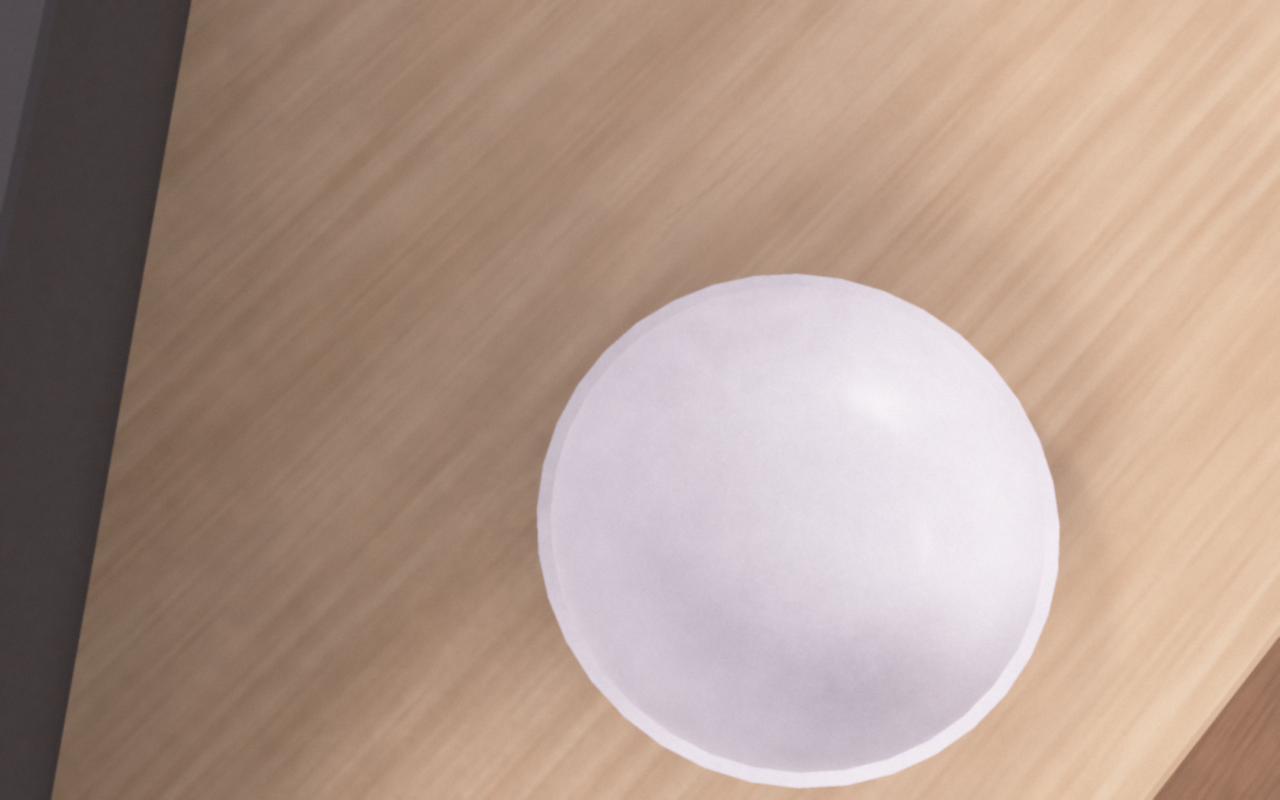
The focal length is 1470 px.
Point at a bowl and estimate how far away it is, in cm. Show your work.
Pixel: (798, 530)
Opposite edges: (612, 345), (983, 716)
Apparent span = sqrt((983 - 612)^2 + (716 - 345)^2) = 525 px
Actual span ≈ 11.4 cm
Depth = focal length * actual span / apparent span = 1470 * 11.4 / 525 = 31.9 cm
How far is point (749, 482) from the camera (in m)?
0.354
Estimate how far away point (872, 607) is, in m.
0.346
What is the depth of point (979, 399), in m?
0.338
